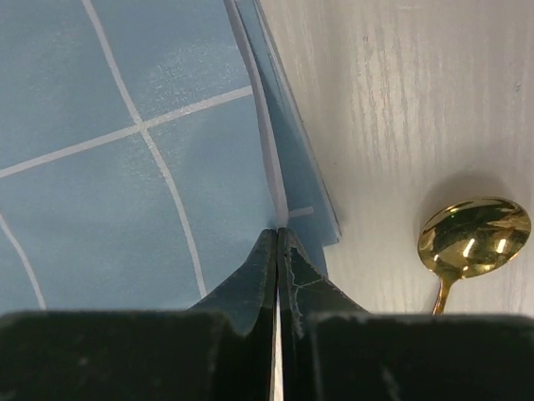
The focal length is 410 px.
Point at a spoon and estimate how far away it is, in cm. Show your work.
Pixel: (474, 236)
Opposite edges: (431, 269), (516, 203)
Apparent span = sqrt((516 - 431)**2 + (269 - 203)**2) = 108 px
Physical span ~ 4.1 cm
Depth = focal length * physical span / apparent span = 410 * 4.1 / 108 = 15.6 cm
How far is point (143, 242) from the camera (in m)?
0.18
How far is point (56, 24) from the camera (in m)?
0.14
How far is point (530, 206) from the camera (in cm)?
16.0
